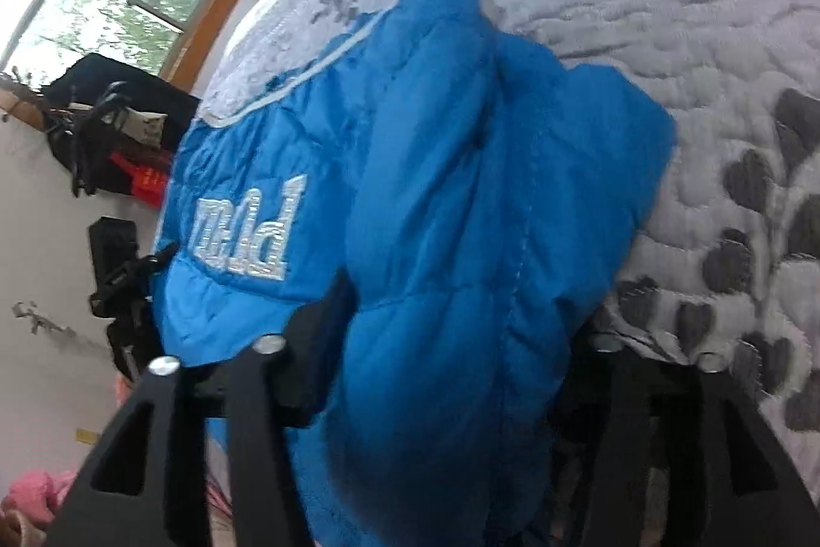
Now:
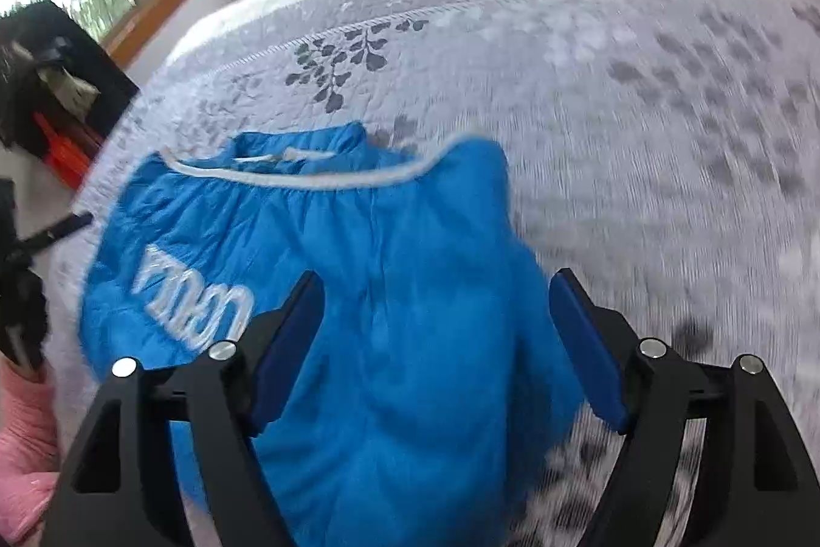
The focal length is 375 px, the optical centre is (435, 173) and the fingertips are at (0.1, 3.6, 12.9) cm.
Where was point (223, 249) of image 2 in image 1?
[251, 168]
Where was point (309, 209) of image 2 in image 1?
[311, 91]
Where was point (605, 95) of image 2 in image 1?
out of view
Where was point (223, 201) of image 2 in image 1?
[251, 128]
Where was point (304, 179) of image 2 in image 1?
[310, 70]
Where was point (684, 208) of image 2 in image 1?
out of view
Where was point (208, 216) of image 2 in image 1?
[239, 147]
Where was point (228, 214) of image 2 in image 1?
[254, 136]
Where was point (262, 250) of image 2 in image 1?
[271, 147]
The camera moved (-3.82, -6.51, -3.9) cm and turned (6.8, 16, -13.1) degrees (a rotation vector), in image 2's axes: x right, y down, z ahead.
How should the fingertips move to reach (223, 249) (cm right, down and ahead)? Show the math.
In image 1: (251, 168)
Lens distortion: significant, but it mostly cancels in the depth
Without the rotation = (251, 168) rotated by (-6.8, -16, 13.1) degrees = (99, 152)
Shift in x = 99 - 223 = -124 px
Pixels from centre = 99 - 435 = -336 px
Depth = (focal length * move right - pixels from centre * move ahead) / shift = (375 * (-3.82) - (-336) * (-3.9)) / (-124) = (-1432.5 - 1310.4) / (-124) = -2742.9 / (-124) = 22.1 cm
Right of the camera: about -14.3 cm
Down from the camera: about 5.1 cm
From the fingertips = (right, down, depth) - fingertips = (-14.3, 5.1, 22.1) - (0.1, 3.6, 12.9) = (-14.4, 1.5, 9.2) cm
Would the fingertips close on that exact spot? no
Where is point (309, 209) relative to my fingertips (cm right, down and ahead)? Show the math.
In image 1: (311, 91)
Lens distortion: small
Without the rotation = (311, 91) rotated by (-6.8, -16, 13.1) degrees = (206, 87)
Shift in y = 87 - 209 = -122 px
Pixels from centre = 87 - 173 = -86 px
Depth = (focal length * move down - pixels from centre * move ahead) / shift = (375 * (-6.51) - (-86) * (-3.9)) / (-122) = (-2441.25 - 335.4) / (-122) = -2776.65 / (-122) = 22.8 cm
Right of the camera: about -8.0 cm
Down from the camera: about 2.2 cm
From the fingertips = (right, down, depth) - fingertips = (-8.0, 2.2, 22.8) - (0.1, 3.6, 12.9) = (-8.1, -1.4, 9.9) cm
Would the fingertips close on that exact spot? no
